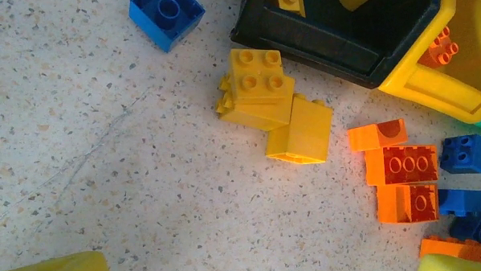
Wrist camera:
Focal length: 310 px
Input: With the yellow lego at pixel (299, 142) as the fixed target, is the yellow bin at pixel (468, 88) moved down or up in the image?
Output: down
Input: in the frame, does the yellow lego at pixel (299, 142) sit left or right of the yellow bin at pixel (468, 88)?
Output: left
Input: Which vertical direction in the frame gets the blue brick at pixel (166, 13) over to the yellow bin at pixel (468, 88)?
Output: down
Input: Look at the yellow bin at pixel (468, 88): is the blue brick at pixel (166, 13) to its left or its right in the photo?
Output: left
